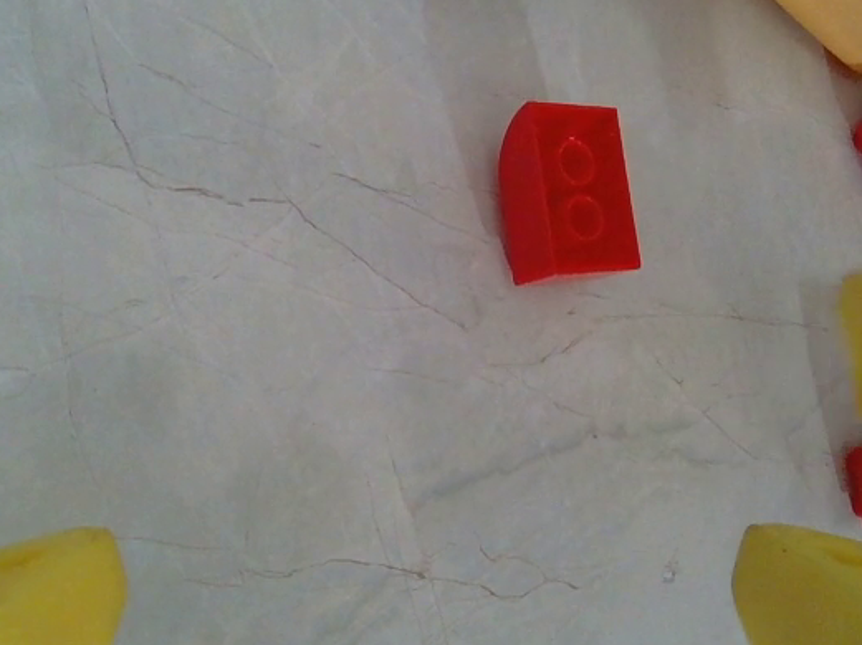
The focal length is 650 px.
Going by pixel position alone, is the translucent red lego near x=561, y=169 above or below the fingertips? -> above
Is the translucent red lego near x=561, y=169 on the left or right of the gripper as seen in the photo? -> right
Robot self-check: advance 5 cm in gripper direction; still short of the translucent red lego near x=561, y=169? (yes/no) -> yes
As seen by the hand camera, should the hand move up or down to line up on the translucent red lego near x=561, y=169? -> up
